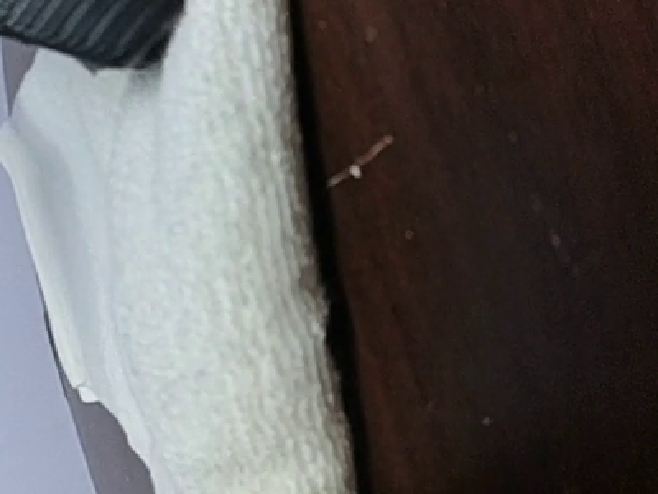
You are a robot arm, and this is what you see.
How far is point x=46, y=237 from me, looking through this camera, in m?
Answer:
0.175
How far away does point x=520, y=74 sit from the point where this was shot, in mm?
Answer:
49
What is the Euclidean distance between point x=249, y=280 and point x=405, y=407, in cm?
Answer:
2.7
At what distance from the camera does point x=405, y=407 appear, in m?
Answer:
0.072
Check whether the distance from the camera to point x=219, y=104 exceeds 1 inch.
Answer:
yep
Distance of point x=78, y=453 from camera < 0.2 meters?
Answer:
nope
